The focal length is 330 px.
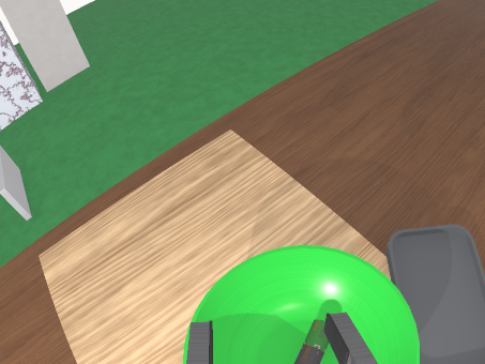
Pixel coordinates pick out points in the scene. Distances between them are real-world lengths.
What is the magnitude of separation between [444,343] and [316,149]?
9.77 inches

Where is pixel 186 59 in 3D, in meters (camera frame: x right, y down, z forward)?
(-0.327, -0.739, 1.873)

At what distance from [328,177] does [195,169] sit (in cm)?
15.1

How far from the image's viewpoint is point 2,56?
1558mm

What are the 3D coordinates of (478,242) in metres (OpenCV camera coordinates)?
(0.235, 0.057, 0.267)

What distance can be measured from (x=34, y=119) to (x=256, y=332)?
2.088 m

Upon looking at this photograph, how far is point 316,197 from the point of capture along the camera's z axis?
13.08 inches

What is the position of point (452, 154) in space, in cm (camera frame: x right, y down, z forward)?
(25.2, -3.4, 34.2)

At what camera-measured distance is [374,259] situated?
278 mm

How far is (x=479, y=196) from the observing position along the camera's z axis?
0.300 metres

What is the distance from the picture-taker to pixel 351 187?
33.4 centimetres

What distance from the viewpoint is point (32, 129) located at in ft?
5.596

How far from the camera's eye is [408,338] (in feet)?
0.630

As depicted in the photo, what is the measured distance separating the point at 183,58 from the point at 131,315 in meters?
1.854

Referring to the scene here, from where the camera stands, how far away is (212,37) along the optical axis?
2034mm

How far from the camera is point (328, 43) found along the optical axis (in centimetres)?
177.6
